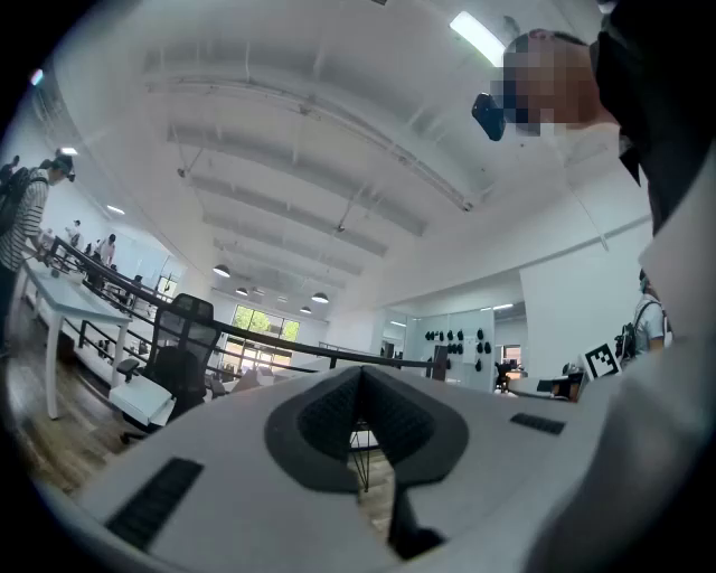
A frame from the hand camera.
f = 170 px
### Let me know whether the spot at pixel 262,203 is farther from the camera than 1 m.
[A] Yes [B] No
A

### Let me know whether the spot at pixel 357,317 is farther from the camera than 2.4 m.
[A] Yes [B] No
A

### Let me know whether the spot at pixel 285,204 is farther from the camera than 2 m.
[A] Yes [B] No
A

